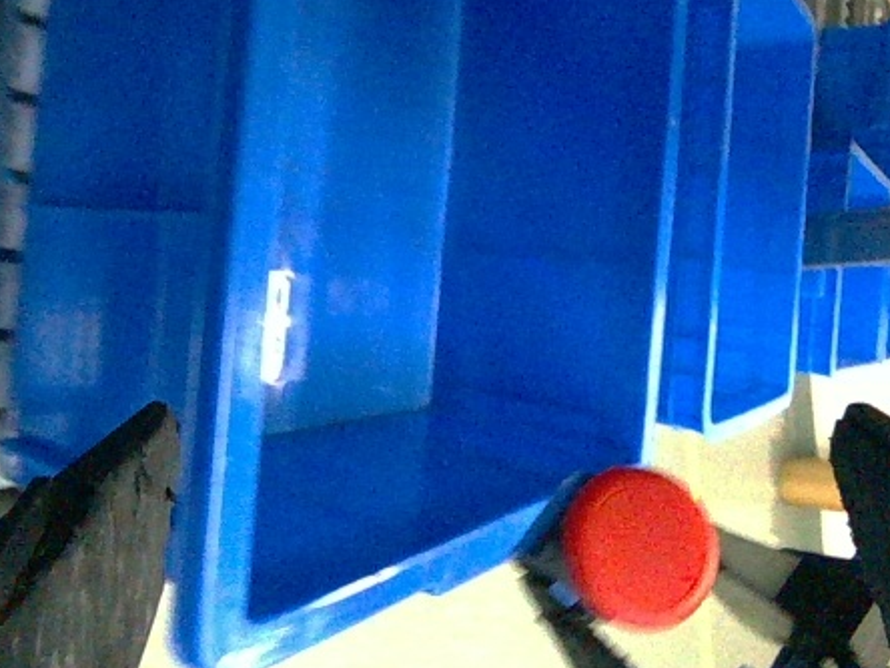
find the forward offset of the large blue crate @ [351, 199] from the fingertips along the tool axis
about 38.1 centimeters
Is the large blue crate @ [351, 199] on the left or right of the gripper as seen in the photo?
left
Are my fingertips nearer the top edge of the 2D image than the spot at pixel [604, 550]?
yes
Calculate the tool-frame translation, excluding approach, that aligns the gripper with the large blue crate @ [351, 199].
5.1 centimeters to the left, 15.8 centimeters down
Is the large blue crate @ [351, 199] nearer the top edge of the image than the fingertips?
yes
